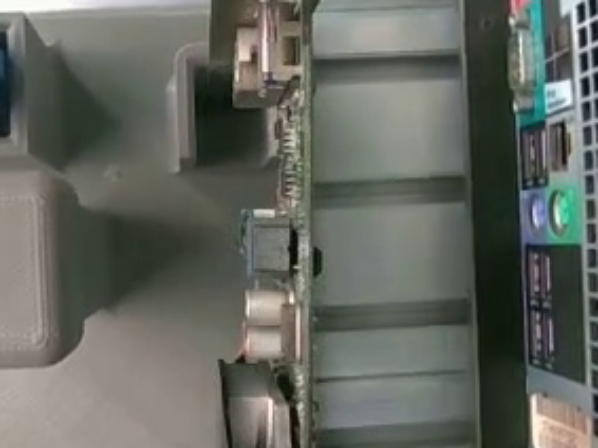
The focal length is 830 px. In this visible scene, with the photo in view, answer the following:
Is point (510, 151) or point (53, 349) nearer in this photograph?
point (53, 349)

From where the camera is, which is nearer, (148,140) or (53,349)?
(53,349)

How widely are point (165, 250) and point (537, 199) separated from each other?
11.3 centimetres

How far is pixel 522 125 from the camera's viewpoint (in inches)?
10.11

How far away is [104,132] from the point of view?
25.9cm

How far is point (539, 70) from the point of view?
0.244m

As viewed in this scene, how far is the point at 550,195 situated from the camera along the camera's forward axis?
24.1 centimetres

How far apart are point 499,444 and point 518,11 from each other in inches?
5.17

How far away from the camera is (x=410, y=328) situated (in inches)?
10.78

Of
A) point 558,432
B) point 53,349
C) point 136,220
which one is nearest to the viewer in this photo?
point 53,349

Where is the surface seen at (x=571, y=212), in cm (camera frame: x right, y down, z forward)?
(7.2, -0.3, 22.9)

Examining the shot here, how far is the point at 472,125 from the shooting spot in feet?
0.854

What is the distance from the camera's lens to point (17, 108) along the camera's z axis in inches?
8.59

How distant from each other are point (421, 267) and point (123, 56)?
0.117 metres

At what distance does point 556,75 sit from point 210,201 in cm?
10.7

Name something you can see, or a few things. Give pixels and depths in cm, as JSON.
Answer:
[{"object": "grey holder tray", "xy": [123, 408], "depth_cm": 25.7}, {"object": "gpu", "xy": [284, 68], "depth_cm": 14.2}]

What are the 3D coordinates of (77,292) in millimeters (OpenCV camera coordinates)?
(-34, 11, 126)

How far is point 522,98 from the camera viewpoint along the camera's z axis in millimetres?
253
